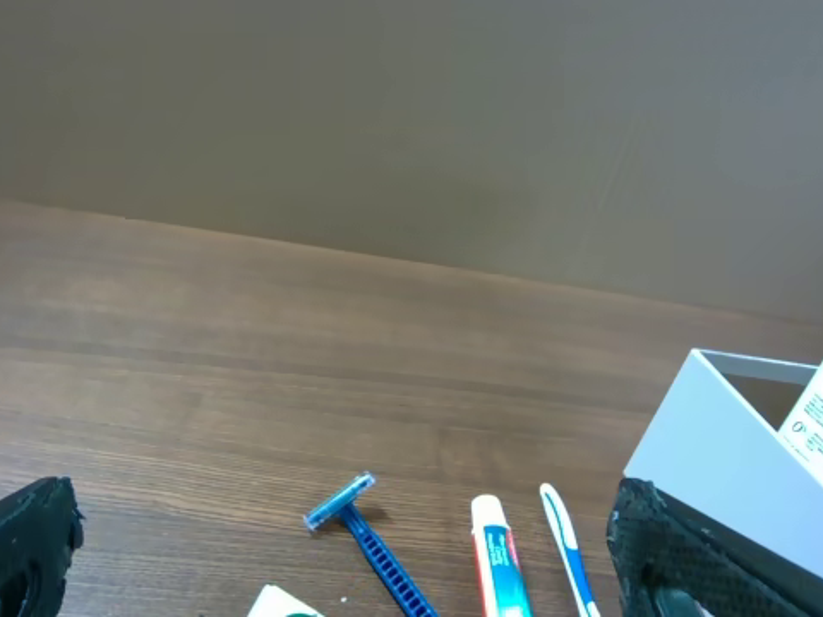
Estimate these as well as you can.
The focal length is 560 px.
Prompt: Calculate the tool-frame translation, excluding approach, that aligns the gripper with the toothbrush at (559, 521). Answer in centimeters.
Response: The gripper should go 12.1 centimeters right and 17.3 centimeters down.

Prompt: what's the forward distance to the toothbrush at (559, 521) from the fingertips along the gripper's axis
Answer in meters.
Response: 0.158 meters.

